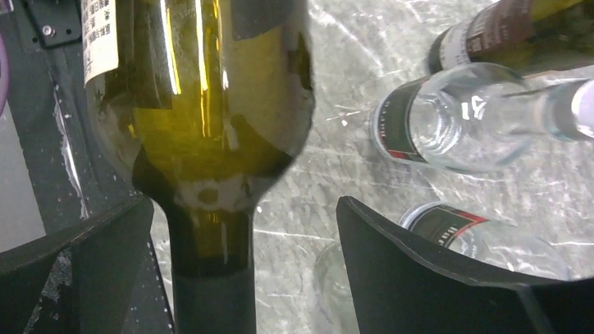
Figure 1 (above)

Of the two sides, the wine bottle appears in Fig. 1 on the left.
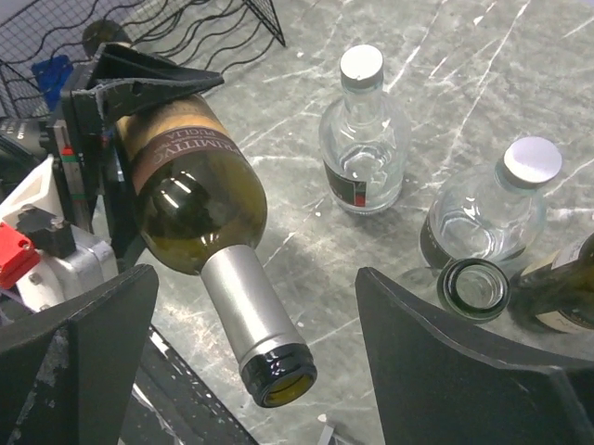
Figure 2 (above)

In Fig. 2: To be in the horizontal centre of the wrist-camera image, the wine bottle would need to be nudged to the left.
